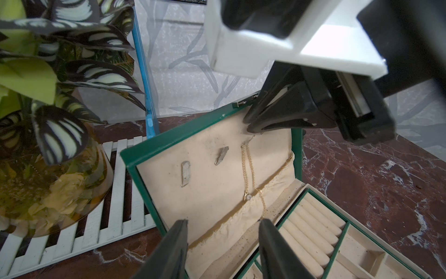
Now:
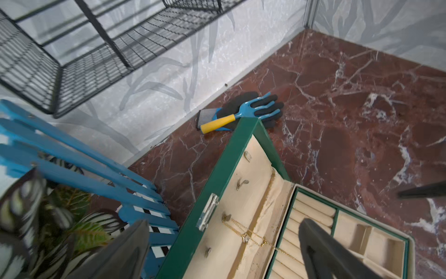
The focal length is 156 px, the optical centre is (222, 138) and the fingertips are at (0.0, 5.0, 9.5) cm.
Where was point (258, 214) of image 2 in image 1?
[267, 181]
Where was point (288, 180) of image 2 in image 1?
[300, 180]
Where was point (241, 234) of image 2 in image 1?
[245, 187]
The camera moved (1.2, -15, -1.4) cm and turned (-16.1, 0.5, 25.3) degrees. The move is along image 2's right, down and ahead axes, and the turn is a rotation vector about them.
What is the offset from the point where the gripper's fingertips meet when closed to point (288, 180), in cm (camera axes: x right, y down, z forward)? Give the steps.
Match in image 1: (300, 180)
Lens distortion: small
With the camera's turn undone = (300, 180) rotated by (16.1, -0.5, -25.3) degrees = (299, 100)
Parallax in y = 100 - 180 = -80 px
Pixels from centre = 100 - 138 = -38 px
Depth = (focal length * move down - pixels from centre * move ahead) / parallax = (156 * (-15) - (-38) * (-1.4)) / (-80) = (-2340 - 53.2) / (-80) = -2393.2 / (-80) = 29.9 cm
Right of the camera ~ 12.7 cm
Down from the camera ~ 7.5 cm
Offset = (right, down, depth) - fingertips = (12.7, 7.5, 29.9) - (0.0, 5.0, 9.5) = (12.7, 2.5, 20.4) cm
Between the fingers? no
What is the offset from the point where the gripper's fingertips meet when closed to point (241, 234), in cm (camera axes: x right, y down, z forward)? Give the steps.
Match in image 1: (245, 187)
Lens distortion: small
With the camera's turn undone = (245, 187) rotated by (16.1, -0.5, -25.3) degrees = (252, 129)
Parallax in y = 129 - 234 = -105 px
Pixels from centre = 129 - 138 = -9 px
Depth = (focal length * move down - pixels from centre * move ahead) / parallax = (156 * (-15) - (-9) * (-1.4)) / (-105) = (-2340 - 12.6) / (-105) = -2352.6 / (-105) = 22.4 cm
Right of the camera ~ 2.7 cm
Down from the camera ~ 12.9 cm
Offset = (right, down, depth) - fingertips = (2.7, 12.9, 22.4) - (0.0, 5.0, 9.5) = (2.7, 7.9, 12.9) cm
Between the fingers? no
